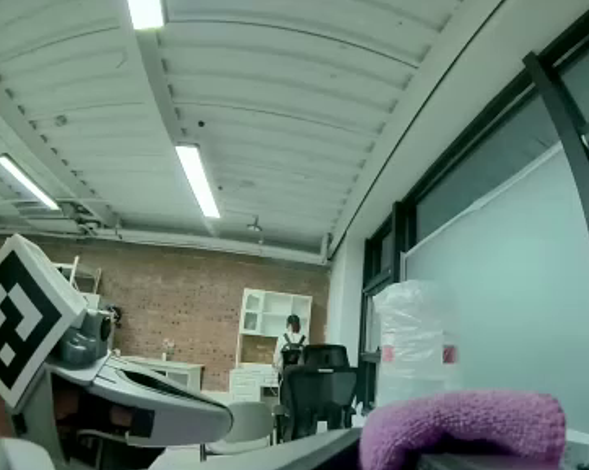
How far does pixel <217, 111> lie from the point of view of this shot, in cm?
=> That's 216.2 centimeters.
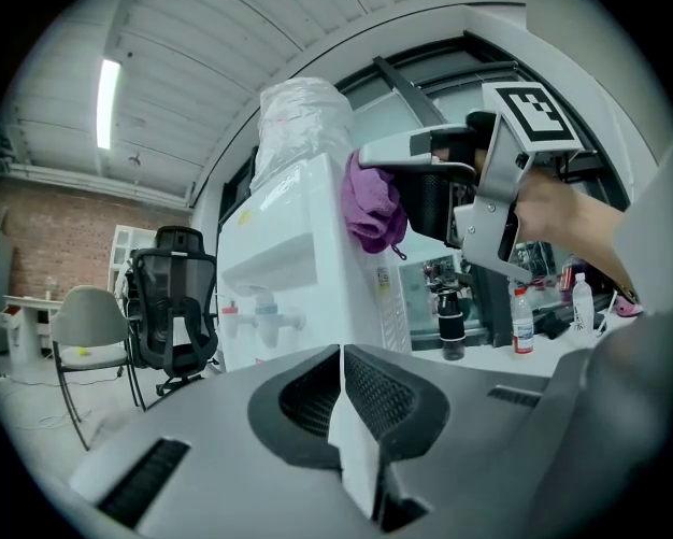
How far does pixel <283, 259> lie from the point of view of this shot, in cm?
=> That's 20.9 centimeters.
